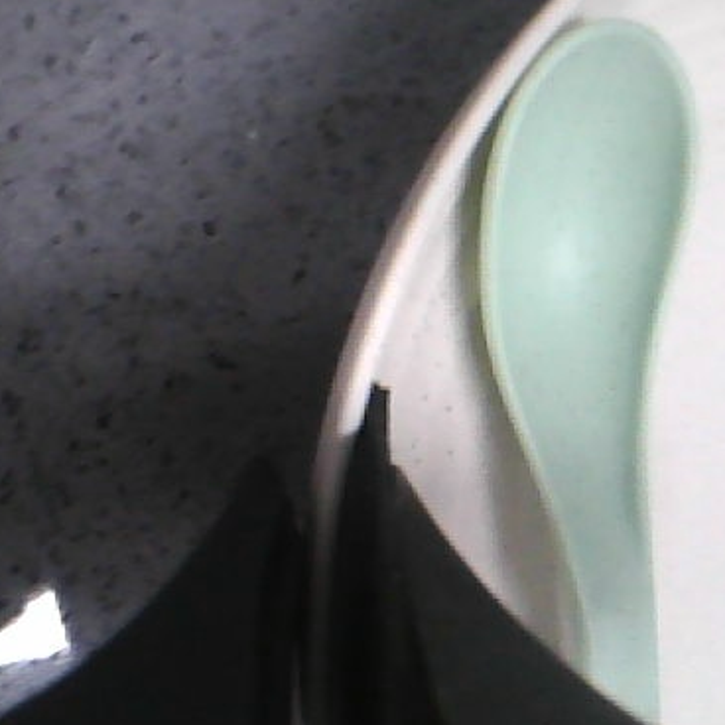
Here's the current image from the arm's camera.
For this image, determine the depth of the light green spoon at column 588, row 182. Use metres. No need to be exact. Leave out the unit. 0.17
